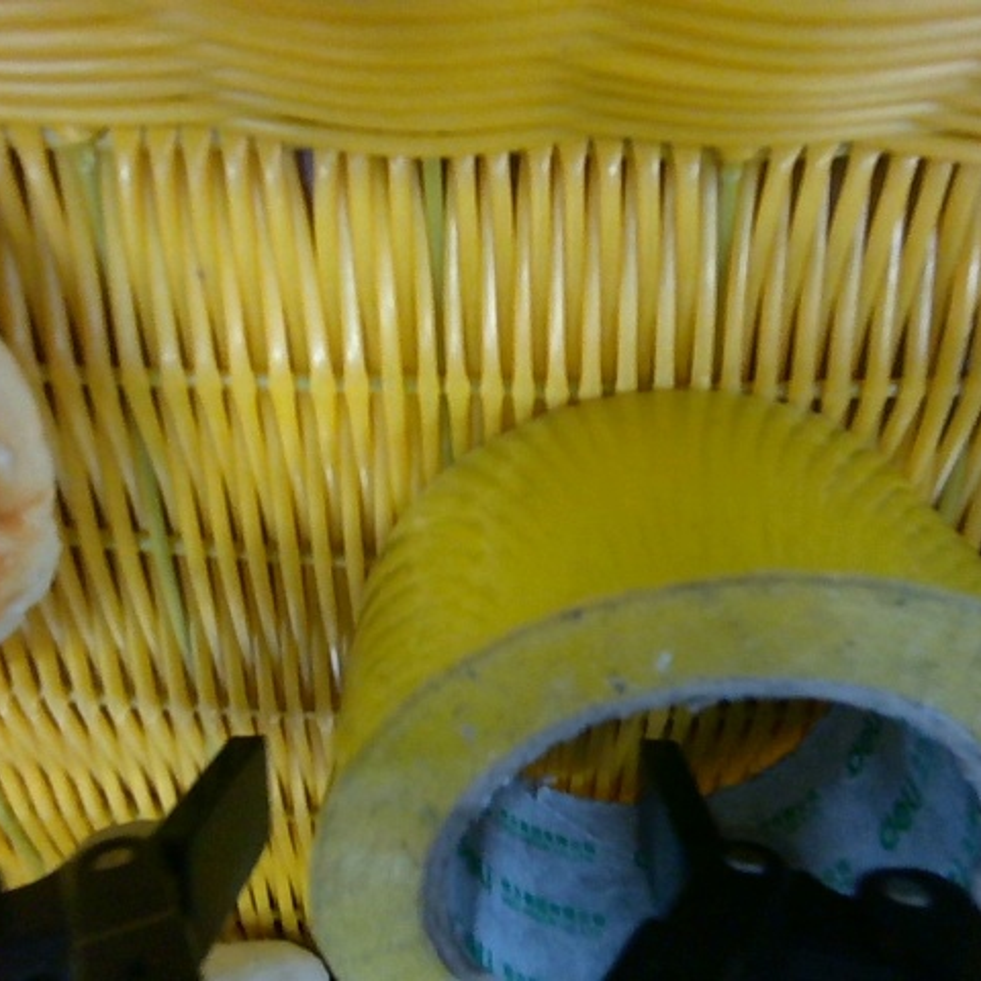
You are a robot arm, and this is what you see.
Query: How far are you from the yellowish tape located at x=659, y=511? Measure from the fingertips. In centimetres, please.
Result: It's 9.5 centimetres.
